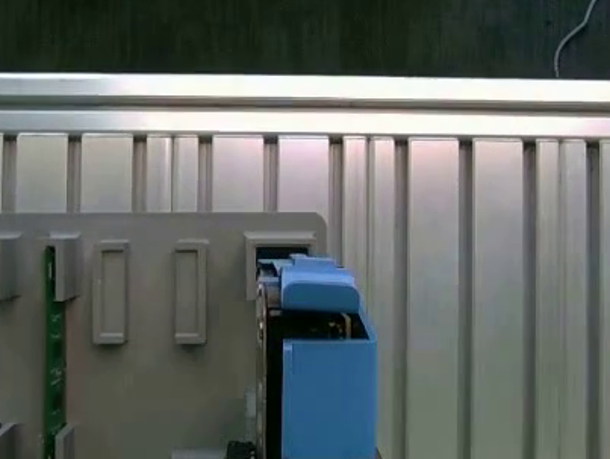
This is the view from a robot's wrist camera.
Prompt: Depth of pixel <173, 226> from the viewer? Reply in plain English.
Response: 0.35 m.

Prompt: Estimate, in the real 3D scene, the distance from pixel <338, 26> to the green memory stick at <53, 358>. Reply in plain English.
Response: roughly 1.00 m

Prompt: Say whether the green memory stick at <53, 358> is located less than 0.48 m from the camera that shot this. True or false?
Response: true

Prompt: Tell me the distance from the camera to the grey slotted fixture at <140, 371>. Reply in plain English.
Response: It's roughly 0.35 m from the lens.

Prompt: how far away is pixel <412, 149> from the camera in this shot
Reply in plain English.
Response: Estimated at 0.37 m.

